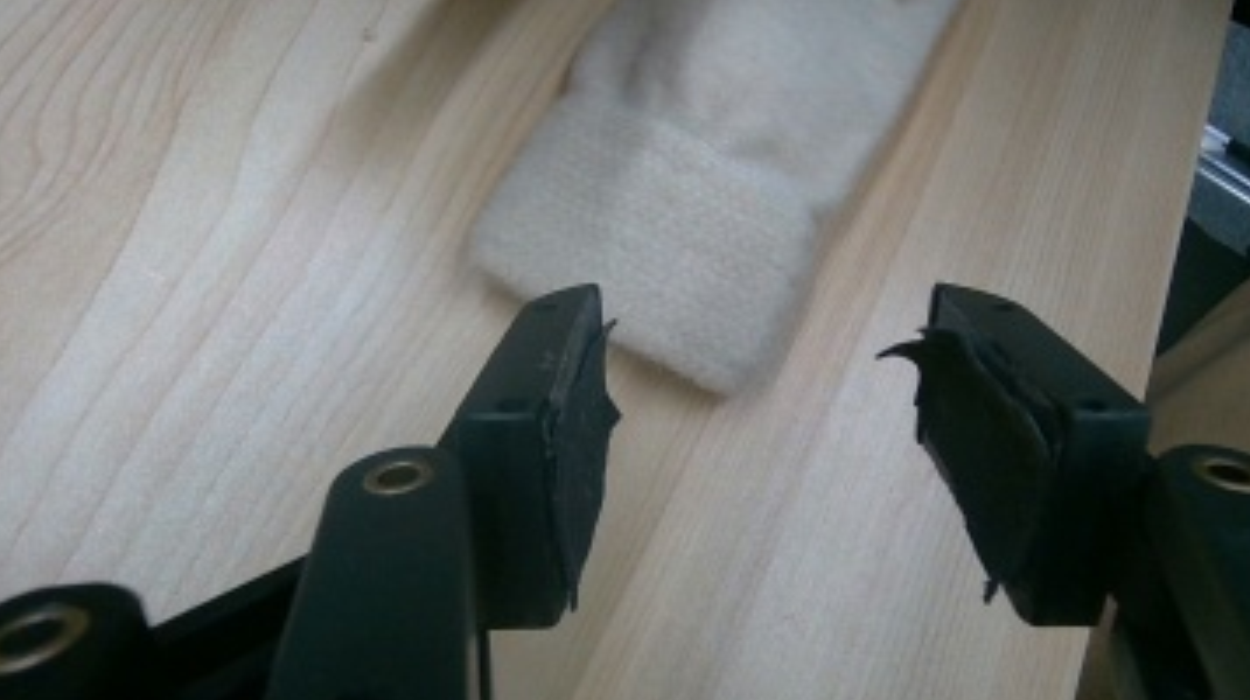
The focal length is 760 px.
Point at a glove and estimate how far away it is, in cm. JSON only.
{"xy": [702, 145], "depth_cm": 18.4}
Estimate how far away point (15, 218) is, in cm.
16.5
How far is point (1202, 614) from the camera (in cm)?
6.1
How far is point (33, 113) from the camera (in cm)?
17.3
